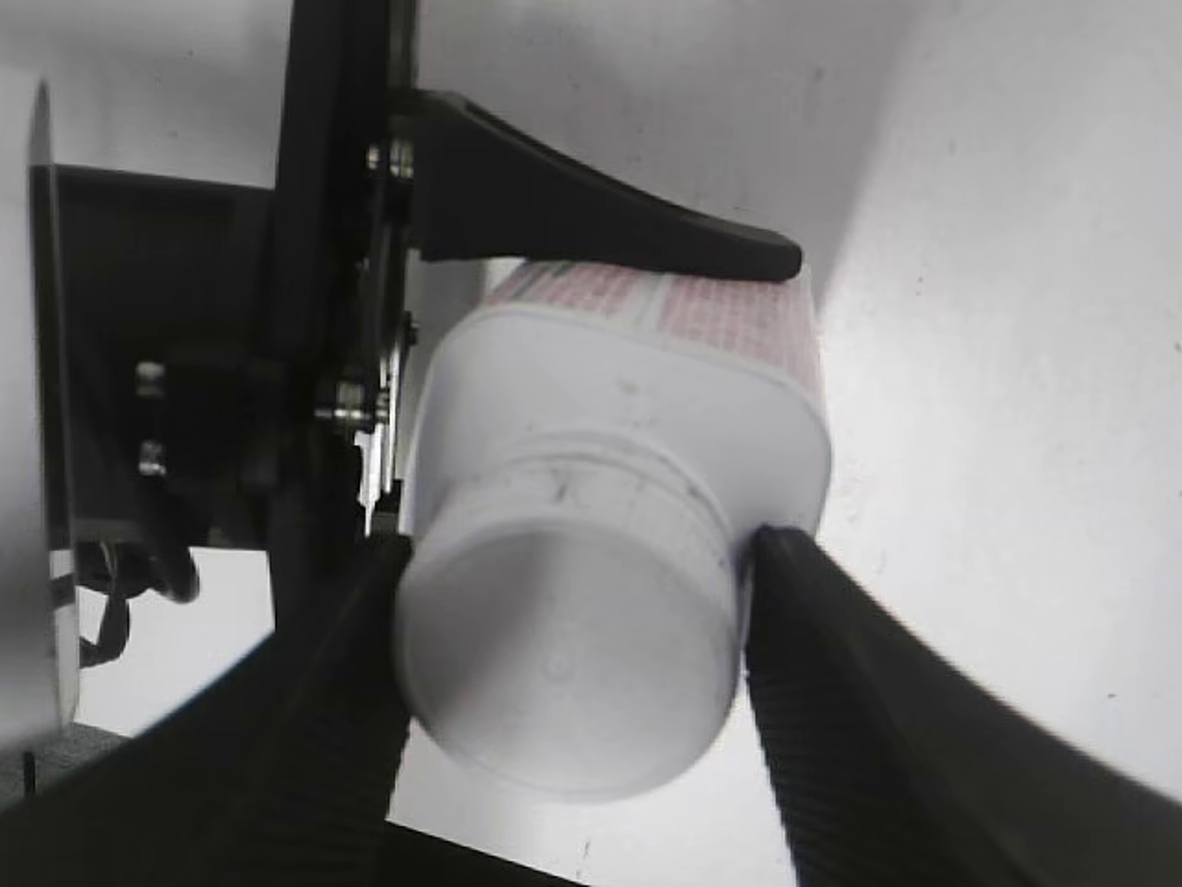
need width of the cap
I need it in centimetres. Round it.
The real width of the cap is roughly 4 cm.
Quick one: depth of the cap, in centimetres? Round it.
The camera depth at the cap is 9 cm.
